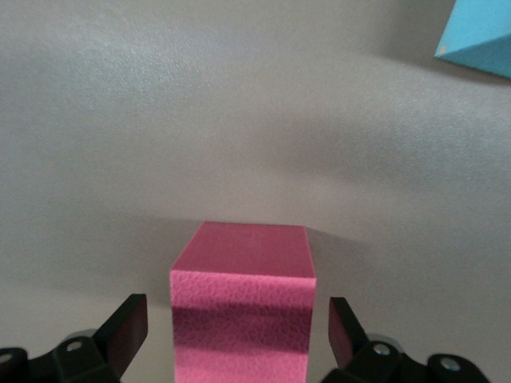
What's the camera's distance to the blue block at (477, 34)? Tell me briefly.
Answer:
Estimated at 4.8 inches.
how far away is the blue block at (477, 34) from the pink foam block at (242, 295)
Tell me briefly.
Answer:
Roughly 5.5 inches.
